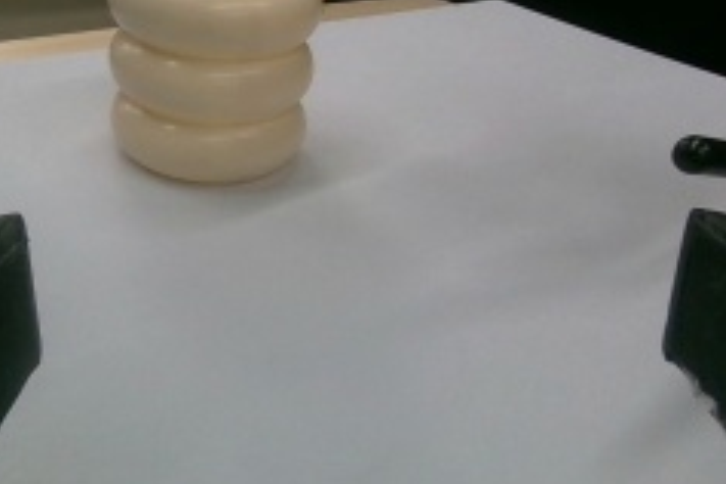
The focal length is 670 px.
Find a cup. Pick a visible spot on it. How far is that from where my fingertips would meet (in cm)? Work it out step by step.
Where the fingertips would meet: at (342, 237), depth ≈ 11.4 cm
Cup: at (209, 53), depth ≈ 29.3 cm
Forward = object depth − fingertip depth = 29.3 − 11.4 = 17.9 cm
Right of the fingertips ≈ -4.3 cm
Down from the fingertips ≈ -6.9 cm
Distance = √(forward² + right² + down²) = √(17.9² + (-4.3)² + (-6.9)²) = 19.7 cm
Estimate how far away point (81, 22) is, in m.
1.62
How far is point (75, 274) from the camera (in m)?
0.26
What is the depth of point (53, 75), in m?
0.43
